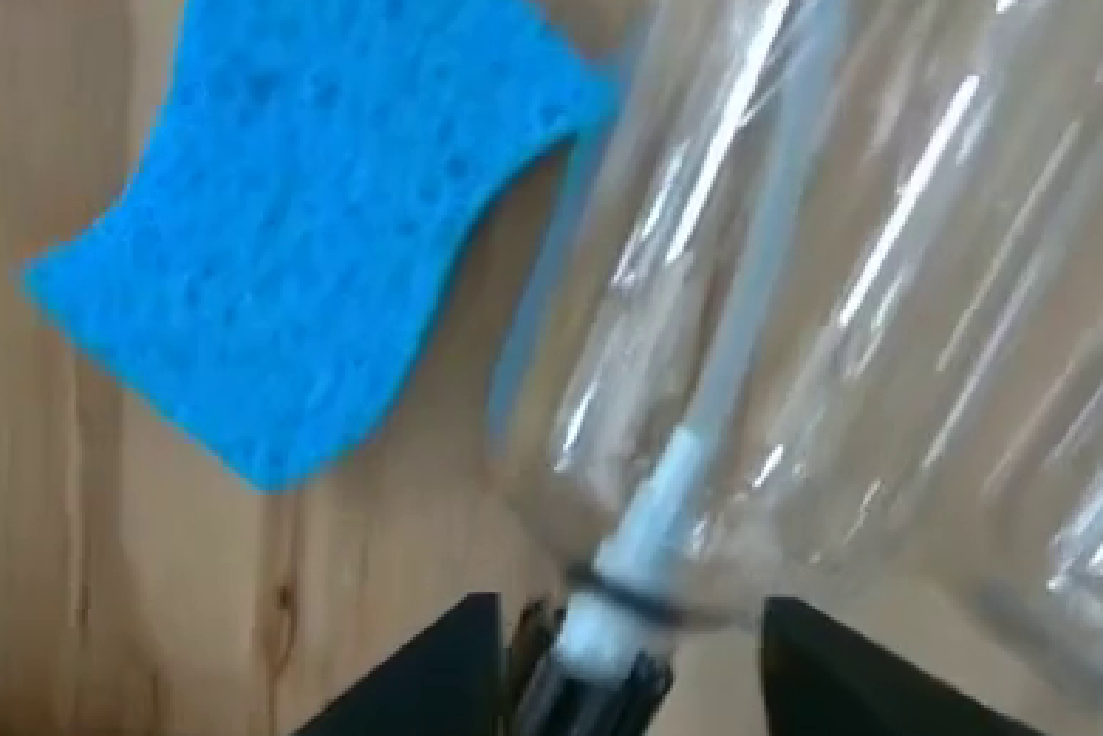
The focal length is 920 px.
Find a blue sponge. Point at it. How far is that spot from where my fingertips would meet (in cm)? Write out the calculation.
Where the fingertips would meet: at (649, 646), depth ≈ 11.0 cm
Blue sponge: at (377, 83), depth ≈ 15.9 cm
Forward = object depth − fingertip depth = 15.9 − 11.0 = 4.9 cm
Right of the fingertips ≈ -4.2 cm
Down from the fingertips ≈ -8.9 cm
Distance = √(forward² + right² + down²) = √(4.9² + (-4.2)² + (-8.9)²) = 11.0 cm
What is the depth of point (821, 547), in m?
0.203
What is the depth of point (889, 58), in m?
0.170
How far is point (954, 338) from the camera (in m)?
0.186
